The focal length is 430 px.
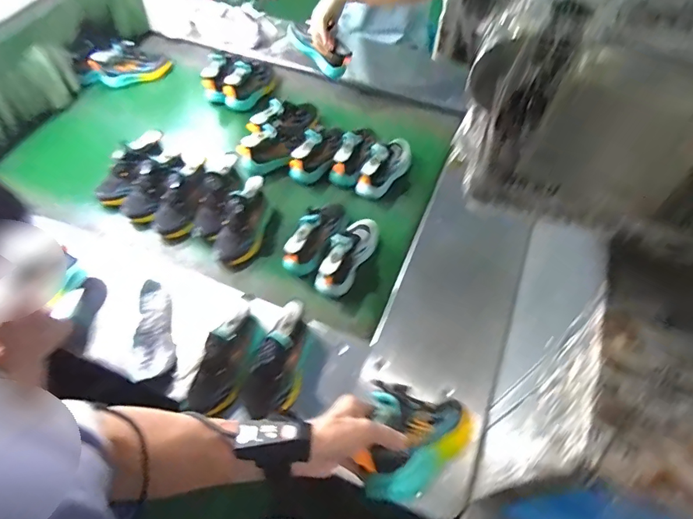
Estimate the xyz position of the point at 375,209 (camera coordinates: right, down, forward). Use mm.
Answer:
(73, -126, 1086)

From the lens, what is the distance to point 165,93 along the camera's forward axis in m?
1.394

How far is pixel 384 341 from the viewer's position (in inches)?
34.56

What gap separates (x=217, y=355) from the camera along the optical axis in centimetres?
77.2

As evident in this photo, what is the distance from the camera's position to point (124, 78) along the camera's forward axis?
132.0 centimetres

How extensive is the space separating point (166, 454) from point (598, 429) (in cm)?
38.4

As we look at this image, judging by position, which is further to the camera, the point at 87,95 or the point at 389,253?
the point at 87,95

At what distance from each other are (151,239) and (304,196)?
0.381 m

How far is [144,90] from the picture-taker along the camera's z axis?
4.459ft

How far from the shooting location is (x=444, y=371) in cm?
85.8

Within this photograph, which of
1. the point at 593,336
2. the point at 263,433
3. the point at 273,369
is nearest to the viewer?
the point at 263,433

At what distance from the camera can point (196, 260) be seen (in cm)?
99.9

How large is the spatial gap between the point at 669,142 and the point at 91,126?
146.5cm

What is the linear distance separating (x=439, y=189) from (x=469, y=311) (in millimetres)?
326

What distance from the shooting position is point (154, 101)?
1393 mm

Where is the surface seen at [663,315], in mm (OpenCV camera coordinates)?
(326, 58, 448)

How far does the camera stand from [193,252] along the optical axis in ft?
3.359

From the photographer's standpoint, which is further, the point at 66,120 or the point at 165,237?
the point at 66,120

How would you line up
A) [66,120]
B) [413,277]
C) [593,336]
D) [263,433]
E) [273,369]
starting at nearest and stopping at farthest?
[263,433] → [593,336] → [273,369] → [413,277] → [66,120]

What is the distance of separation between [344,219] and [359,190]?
3.30 inches

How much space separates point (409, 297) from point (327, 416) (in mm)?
479

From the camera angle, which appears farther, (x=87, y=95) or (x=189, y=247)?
(x=87, y=95)

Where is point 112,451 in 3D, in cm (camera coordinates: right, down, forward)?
(-19.4, 15.9, 36.1)
